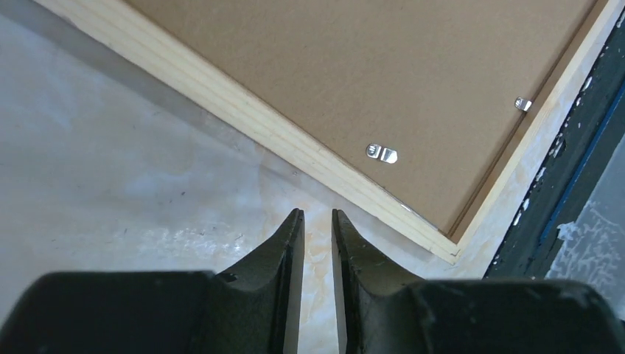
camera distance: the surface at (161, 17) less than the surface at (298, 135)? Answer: Yes.
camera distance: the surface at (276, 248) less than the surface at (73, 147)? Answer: Yes.
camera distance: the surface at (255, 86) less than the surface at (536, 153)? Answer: Yes.
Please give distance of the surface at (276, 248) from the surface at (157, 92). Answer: 85mm.
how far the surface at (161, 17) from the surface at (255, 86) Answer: 43mm.
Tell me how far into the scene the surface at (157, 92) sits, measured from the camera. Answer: 131mm.
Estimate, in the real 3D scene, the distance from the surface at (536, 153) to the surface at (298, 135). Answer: 255mm.
